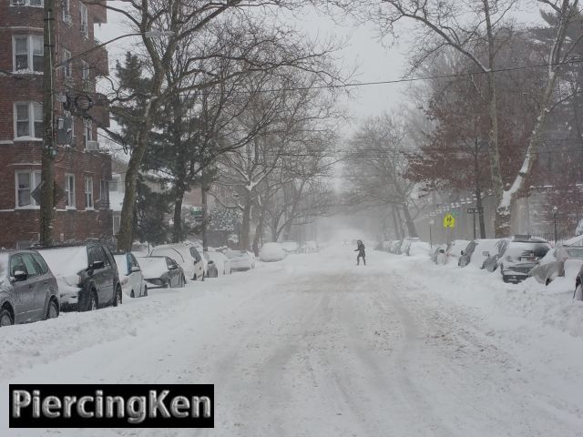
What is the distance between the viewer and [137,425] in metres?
6.42

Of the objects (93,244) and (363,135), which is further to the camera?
(363,135)

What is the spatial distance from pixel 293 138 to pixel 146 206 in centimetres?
865

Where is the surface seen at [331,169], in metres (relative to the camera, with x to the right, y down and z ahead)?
(2.76, -3.40, 50.72)

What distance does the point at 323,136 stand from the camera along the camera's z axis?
4156 centimetres

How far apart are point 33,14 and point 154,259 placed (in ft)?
44.3

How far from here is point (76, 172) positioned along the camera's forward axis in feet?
112

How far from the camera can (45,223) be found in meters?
18.4

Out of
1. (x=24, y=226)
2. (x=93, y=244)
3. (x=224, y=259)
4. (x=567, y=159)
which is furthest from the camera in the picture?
(x=567, y=159)

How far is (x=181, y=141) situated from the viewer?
35.3 m

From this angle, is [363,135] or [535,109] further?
[363,135]

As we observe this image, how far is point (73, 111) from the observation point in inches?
834

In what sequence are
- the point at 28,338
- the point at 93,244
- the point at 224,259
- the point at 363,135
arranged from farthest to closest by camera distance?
the point at 363,135, the point at 224,259, the point at 93,244, the point at 28,338

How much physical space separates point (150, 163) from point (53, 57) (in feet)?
57.3

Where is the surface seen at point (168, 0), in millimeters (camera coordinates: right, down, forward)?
(-3981, -7090, 23625)

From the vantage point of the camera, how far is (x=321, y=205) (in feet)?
225

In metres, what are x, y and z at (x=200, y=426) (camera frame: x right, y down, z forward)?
(-0.79, 1.82, 6.35)

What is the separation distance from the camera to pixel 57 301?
14.2 metres

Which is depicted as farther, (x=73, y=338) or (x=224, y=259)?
(x=224, y=259)

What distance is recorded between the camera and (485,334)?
11.9 meters

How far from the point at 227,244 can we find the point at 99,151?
36.1 metres

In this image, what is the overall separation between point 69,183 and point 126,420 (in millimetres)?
28823

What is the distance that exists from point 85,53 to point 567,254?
13.7m
